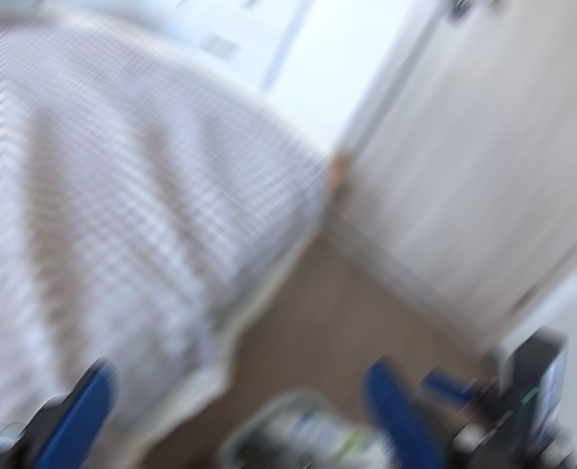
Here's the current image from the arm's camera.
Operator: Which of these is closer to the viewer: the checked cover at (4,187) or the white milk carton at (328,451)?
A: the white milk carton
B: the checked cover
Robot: B
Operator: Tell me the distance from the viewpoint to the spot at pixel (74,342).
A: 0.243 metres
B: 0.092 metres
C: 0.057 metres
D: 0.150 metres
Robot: D
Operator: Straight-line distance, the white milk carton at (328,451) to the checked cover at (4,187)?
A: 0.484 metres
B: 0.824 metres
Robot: A
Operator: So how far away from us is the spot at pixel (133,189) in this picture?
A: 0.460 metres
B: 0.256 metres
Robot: B
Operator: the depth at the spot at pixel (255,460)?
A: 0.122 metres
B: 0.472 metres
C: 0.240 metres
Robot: B
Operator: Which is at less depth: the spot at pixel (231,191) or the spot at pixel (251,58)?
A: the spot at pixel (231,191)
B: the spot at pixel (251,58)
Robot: A
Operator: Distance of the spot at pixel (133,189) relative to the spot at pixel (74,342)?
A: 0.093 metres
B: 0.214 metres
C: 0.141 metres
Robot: C
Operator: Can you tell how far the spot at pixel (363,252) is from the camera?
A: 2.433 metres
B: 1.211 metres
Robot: B
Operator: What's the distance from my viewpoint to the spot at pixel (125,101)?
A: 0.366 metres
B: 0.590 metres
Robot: A
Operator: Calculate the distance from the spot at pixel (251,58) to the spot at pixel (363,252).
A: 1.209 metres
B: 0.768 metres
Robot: B
